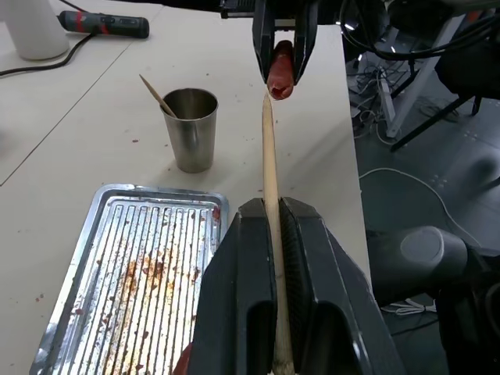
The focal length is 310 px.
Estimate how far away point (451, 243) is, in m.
0.420
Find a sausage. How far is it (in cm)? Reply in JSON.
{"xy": [281, 74], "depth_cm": 17.4}
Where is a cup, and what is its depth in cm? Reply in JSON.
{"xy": [191, 129], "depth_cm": 31.4}
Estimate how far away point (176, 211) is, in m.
0.317
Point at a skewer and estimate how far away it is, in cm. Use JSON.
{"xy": [271, 180], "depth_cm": 10.2}
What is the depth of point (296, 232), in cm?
7.2
